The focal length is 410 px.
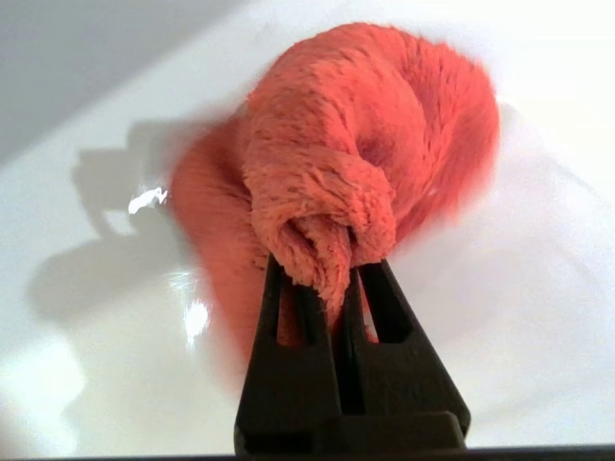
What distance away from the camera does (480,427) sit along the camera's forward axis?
0.189 meters

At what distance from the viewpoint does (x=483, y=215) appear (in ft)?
0.535

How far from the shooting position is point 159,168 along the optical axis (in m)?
0.170

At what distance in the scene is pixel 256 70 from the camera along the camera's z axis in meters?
0.157

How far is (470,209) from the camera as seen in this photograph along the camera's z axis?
6.46 inches

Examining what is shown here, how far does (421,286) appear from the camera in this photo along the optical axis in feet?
0.568

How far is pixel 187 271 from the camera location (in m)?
0.181
